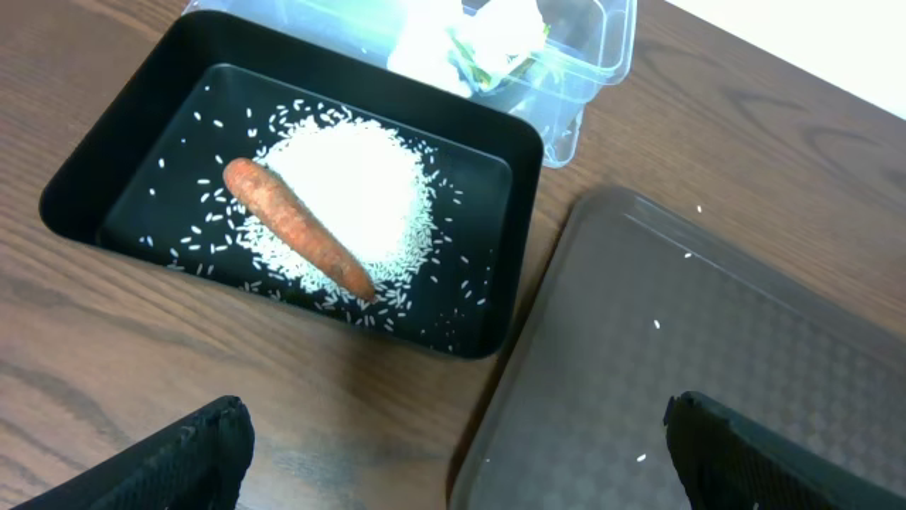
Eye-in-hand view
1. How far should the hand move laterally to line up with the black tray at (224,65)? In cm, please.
Just about 18.0 cm left.
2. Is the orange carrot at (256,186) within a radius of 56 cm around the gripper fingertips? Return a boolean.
True
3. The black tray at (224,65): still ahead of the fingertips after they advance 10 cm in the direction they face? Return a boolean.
True
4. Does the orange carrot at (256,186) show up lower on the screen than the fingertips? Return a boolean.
False.
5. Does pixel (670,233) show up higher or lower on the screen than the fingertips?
In the image, pixel (670,233) appears higher than the fingertips.
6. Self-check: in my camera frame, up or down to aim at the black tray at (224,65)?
Looks like up.
